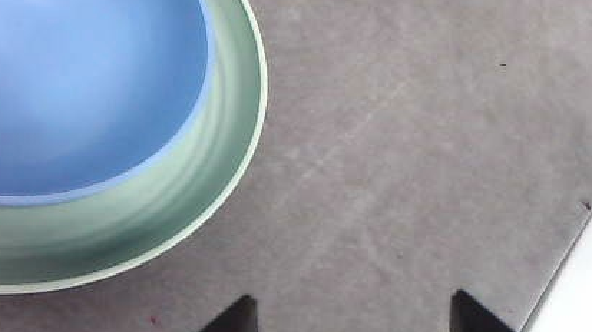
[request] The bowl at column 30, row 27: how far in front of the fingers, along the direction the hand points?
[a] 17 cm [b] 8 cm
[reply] [a]
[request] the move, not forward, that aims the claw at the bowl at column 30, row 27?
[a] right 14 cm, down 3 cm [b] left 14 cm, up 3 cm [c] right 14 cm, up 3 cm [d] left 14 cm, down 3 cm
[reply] [b]
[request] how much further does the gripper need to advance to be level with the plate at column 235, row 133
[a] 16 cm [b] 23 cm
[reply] [a]
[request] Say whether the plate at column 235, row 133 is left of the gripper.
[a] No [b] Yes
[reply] [b]
